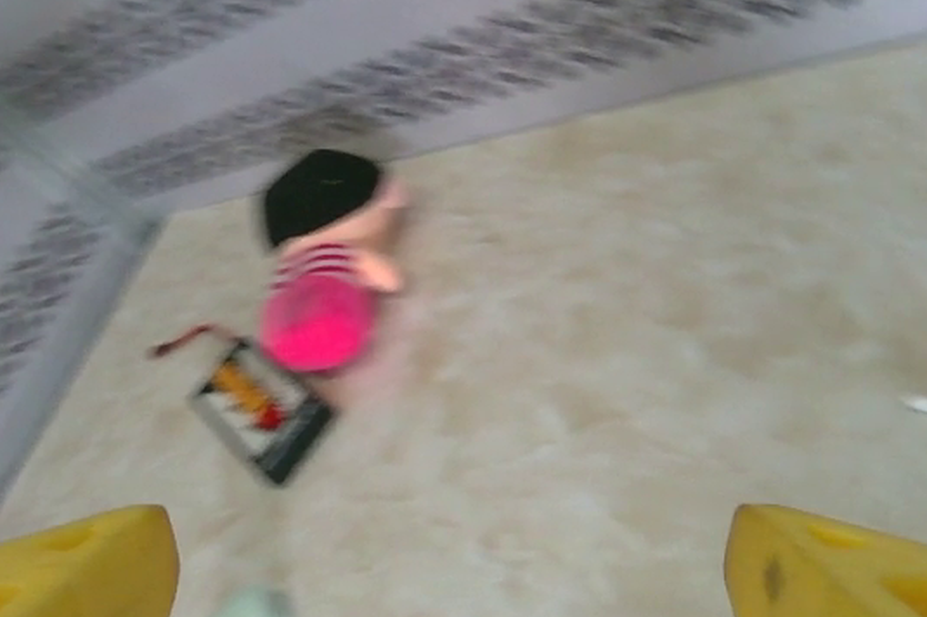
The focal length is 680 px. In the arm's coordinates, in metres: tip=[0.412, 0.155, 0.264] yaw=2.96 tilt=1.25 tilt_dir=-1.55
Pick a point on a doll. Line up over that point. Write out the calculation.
Doll: at (324, 276)
Where the gripper would land: below the picture
Gap right in the picture: about -0.211 m
Gap up in the picture: about 0.300 m
Picture right, in the arm's axes = (cos(yaw), sin(yaw)) = (cos(2.96), sin(2.96)) = (-0.984, 0.181)
Picture up, in the arm's axes = (-sin(yaw), cos(yaw)) = (-0.181, -0.984)
Move = gap right * picture right + gap up * picture up = -0.211 * (-0.984, 0.181) + 0.300 * (-0.181, -0.984) = (0.153, -0.333) m
Goal = tip + move = (0.412, 0.155) + (0.153, -0.333) = (0.565, -0.178) m
Length of the move = sqrt(0.153^2 + (-0.333)^2) = 0.366 m
Lined up already (within 0.02 m)? 0.366 >= 0.02, so no
